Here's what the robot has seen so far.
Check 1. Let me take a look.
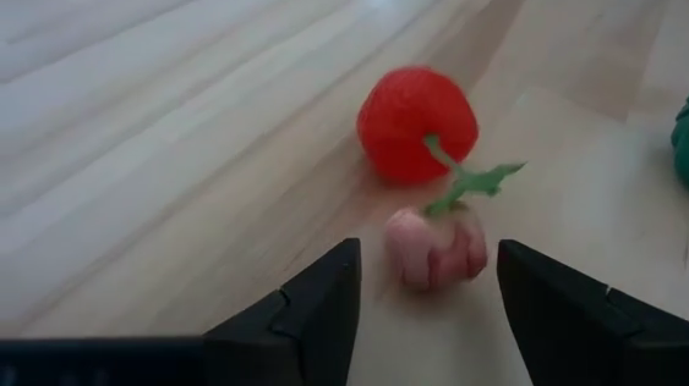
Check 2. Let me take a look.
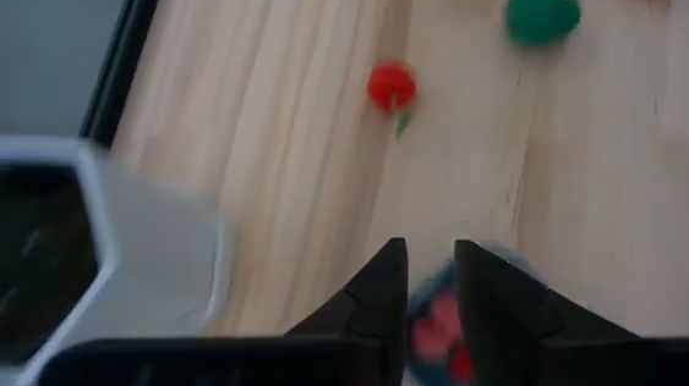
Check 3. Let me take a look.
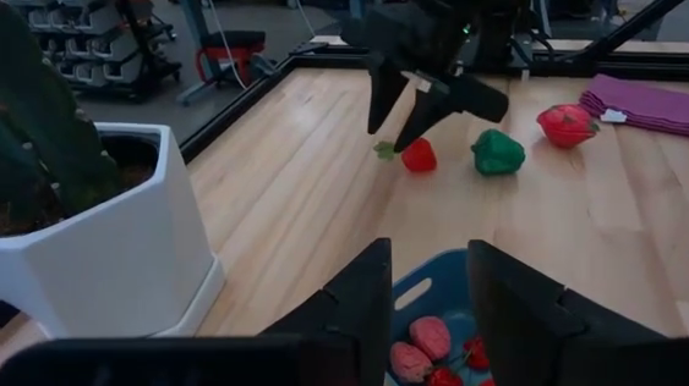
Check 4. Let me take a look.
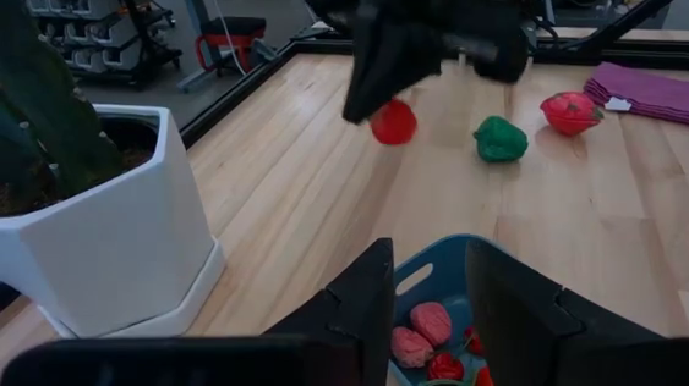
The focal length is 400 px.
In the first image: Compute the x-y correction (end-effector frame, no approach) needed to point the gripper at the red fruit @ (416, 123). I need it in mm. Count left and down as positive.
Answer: (+3, -34)
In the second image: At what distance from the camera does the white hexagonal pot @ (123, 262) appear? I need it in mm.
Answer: 204
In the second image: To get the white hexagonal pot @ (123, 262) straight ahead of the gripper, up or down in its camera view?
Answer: down
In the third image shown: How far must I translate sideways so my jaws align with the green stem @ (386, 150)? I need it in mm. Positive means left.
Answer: +21
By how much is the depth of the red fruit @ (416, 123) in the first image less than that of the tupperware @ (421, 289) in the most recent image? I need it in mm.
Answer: 157
